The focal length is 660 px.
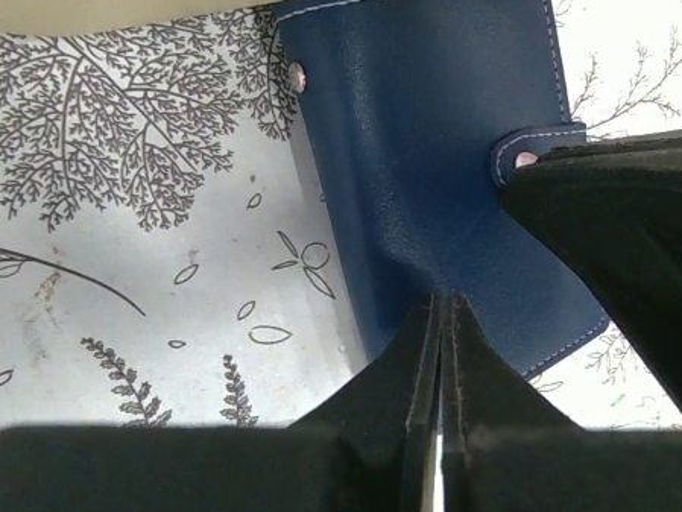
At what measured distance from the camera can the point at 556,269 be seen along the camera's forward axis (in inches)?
6.68

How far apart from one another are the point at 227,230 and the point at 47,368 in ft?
0.140

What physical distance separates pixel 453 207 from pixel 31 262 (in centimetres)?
8.6

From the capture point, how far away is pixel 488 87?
0.153 m

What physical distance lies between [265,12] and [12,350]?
8.4 centimetres

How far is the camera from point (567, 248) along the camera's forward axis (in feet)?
0.483

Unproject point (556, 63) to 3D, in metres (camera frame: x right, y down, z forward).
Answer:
(0.057, -0.051, 0.163)

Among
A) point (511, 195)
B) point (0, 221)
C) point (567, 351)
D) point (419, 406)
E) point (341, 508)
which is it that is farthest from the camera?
point (567, 351)

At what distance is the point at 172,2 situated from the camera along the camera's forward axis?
0.109 meters

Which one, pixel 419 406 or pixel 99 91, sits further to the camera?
pixel 99 91

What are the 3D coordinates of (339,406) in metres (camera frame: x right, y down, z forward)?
(0.000, 0.019, 0.086)

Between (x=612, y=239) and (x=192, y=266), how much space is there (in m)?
0.090

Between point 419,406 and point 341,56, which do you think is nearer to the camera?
point 419,406

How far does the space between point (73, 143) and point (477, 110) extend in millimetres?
86

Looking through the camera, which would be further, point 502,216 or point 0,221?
point 502,216

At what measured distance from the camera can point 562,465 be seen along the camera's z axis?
3.1 cm

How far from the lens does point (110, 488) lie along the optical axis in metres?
0.034

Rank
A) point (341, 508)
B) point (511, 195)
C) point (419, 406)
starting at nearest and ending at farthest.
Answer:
point (341, 508), point (419, 406), point (511, 195)

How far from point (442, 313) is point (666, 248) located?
0.046 meters

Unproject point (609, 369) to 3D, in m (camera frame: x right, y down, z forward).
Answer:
(0.089, 0.038, 0.207)

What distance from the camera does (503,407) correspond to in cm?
8.1

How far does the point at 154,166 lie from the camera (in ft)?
0.461

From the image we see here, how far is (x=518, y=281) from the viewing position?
164 millimetres
